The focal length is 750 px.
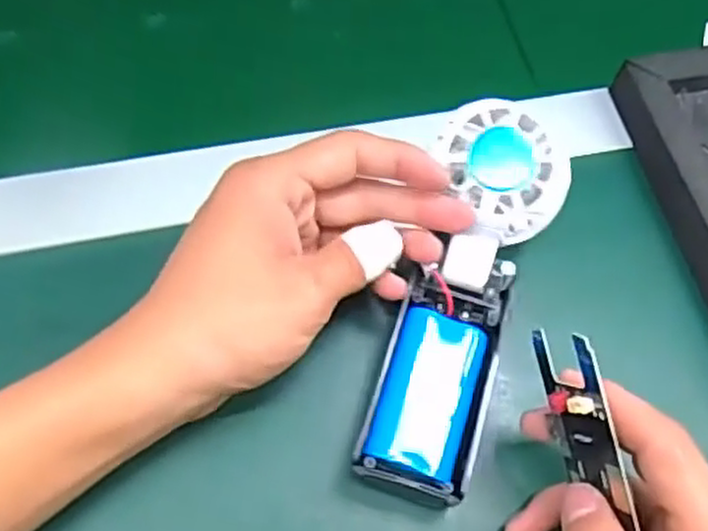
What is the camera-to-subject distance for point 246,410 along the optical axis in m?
0.310

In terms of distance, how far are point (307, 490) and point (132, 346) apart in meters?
0.096

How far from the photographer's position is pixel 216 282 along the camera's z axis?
266 mm

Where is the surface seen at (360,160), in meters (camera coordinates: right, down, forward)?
(0.002, -0.041, 0.292)

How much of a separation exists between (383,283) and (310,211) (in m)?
0.045

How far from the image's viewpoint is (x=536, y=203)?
0.318 metres

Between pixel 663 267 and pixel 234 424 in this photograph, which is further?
pixel 663 267

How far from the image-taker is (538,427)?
0.299 metres

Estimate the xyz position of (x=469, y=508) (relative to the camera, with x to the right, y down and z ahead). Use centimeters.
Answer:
(4.7, 10.0, 30.8)

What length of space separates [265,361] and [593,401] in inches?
4.57

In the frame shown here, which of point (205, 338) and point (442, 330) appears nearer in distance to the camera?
point (205, 338)

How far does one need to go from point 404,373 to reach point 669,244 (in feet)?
0.507

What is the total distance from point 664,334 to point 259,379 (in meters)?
0.204

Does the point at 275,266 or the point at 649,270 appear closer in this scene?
the point at 275,266

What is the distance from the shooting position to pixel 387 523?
1.004ft

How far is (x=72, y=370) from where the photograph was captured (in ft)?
0.842

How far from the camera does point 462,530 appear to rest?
306 mm

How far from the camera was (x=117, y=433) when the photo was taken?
0.835 feet

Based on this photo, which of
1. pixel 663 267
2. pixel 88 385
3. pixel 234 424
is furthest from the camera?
pixel 663 267

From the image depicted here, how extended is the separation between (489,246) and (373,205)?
0.058 meters

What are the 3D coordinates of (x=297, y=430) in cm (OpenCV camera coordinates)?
(-2.3, 6.8, 31.2)

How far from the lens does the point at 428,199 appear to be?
0.305m

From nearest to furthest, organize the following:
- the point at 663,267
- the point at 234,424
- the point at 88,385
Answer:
the point at 88,385 → the point at 234,424 → the point at 663,267
